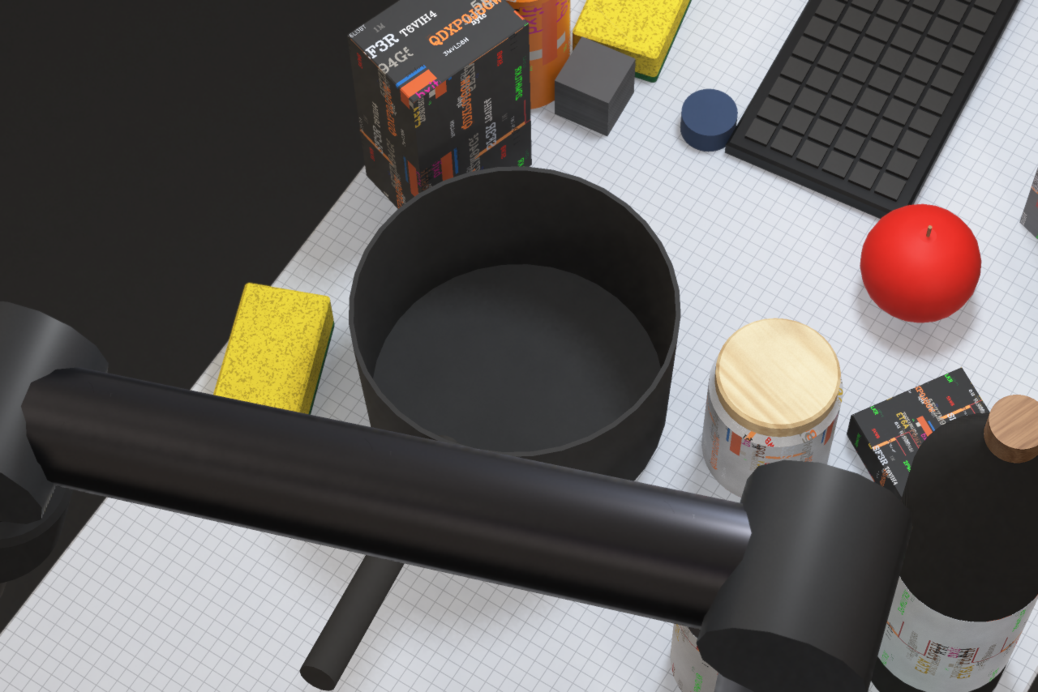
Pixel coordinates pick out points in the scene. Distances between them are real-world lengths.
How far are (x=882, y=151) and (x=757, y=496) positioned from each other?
78.9 centimetres

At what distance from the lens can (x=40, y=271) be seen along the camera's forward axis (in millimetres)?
2344

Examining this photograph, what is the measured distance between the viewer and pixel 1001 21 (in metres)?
1.637

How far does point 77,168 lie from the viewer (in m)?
2.401

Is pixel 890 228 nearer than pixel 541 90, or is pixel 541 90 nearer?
pixel 890 228

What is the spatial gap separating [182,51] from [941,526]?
143.5cm

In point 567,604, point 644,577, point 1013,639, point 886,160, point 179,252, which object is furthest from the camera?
point 179,252

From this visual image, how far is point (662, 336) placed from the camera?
1.499 metres

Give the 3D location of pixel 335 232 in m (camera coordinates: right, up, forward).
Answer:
(-0.123, 0.076, 1.581)

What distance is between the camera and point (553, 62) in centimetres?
158.1

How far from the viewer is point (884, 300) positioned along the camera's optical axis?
1.507 metres

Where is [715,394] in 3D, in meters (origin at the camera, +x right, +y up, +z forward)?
(0.118, -0.029, 1.419)

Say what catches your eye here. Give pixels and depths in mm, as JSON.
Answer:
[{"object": "block", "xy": [594, 86], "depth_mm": 1585}, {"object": "box", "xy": [441, 92], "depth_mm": 1448}]

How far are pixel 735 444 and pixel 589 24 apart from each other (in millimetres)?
352

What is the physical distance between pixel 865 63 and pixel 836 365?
29.8cm

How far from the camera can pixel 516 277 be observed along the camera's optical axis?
5.112 ft

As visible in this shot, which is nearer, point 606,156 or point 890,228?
point 890,228

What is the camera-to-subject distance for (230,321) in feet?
7.593
